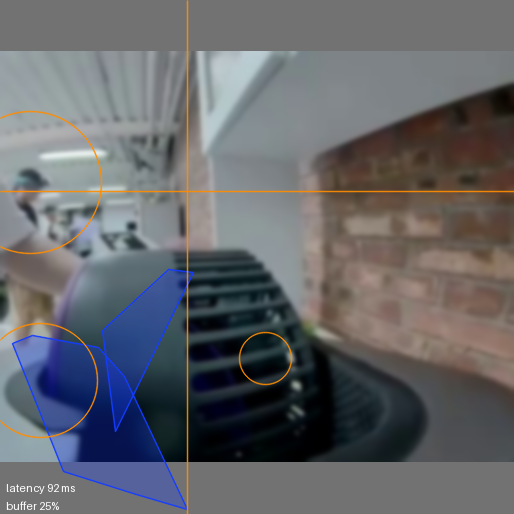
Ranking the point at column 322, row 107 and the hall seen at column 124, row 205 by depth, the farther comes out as the hall seen at column 124, row 205.
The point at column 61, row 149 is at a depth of 2.03m.
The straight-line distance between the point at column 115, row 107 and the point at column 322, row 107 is 3.32m.
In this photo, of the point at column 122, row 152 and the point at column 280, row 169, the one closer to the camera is the point at column 280, row 169.
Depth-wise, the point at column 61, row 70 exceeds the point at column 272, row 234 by 0.41m.
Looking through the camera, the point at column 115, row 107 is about 1.95m away.
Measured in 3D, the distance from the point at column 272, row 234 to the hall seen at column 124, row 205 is 3.98m.
